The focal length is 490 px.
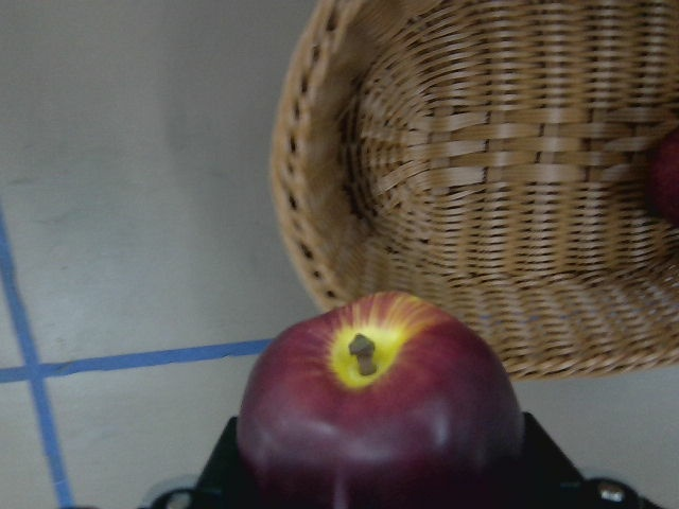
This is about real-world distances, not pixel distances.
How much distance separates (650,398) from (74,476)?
16.55 inches

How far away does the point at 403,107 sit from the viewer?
0.948 feet

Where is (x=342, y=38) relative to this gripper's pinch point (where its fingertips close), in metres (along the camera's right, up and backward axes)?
(-0.012, 0.154, -0.059)

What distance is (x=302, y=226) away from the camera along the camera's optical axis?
23.6cm

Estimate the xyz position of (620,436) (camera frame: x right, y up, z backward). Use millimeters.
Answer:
(214, -140, -378)

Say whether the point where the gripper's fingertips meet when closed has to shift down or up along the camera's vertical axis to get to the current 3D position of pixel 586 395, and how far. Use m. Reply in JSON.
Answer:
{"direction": "down", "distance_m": 0.046}

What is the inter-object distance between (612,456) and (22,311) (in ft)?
1.418

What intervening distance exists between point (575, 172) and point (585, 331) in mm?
100

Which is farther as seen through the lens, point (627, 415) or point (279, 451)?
point (627, 415)

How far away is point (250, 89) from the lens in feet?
0.921

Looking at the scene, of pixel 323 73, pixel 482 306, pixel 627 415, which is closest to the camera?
pixel 323 73

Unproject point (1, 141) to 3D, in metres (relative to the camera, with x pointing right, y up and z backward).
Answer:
(-0.189, 0.063, -0.273)

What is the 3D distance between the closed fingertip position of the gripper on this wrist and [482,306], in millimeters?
171

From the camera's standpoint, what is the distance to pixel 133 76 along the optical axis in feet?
0.892

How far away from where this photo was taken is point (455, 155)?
298 mm

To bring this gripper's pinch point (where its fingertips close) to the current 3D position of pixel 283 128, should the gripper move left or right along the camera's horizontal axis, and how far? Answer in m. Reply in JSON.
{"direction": "left", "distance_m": 0.038}

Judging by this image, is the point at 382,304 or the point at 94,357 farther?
the point at 94,357

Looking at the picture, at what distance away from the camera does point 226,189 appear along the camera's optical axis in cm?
29.4

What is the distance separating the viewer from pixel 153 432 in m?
0.333

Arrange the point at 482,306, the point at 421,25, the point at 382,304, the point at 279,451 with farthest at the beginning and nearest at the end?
1. the point at 482,306
2. the point at 421,25
3. the point at 382,304
4. the point at 279,451

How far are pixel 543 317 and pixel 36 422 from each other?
33.5 centimetres

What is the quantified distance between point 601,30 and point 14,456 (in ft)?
1.506

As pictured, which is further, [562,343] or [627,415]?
[627,415]

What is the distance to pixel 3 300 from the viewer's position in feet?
0.975

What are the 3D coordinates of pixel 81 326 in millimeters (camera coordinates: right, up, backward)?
(-162, -45, -307)

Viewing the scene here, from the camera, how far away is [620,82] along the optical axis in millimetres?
299

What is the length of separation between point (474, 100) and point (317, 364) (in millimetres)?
225
